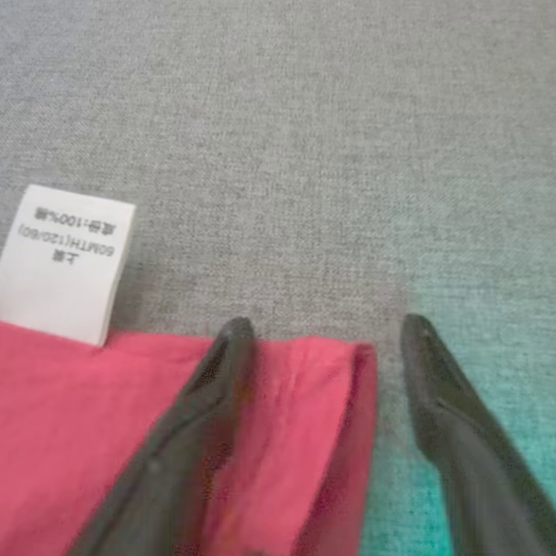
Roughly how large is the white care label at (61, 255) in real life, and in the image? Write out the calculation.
Real span ≈ 3.1 cm
Edges: (43, 330), (77, 194)
Span in the image = √((77 − 43)² + (330 − 194)²) = 140 px
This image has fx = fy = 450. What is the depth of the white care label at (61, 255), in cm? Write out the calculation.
Depth = focal length × real span ÷ span in the image = 450 × 3.1 ÷ 140 = 10.0 cm
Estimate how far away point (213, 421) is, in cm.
8.1
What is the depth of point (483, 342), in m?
0.102
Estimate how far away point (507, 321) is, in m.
0.104
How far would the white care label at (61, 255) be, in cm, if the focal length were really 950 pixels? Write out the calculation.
Depth = focal length × real span ÷ span in the image = 950 × 3.1 ÷ 140 = 21.0 cm
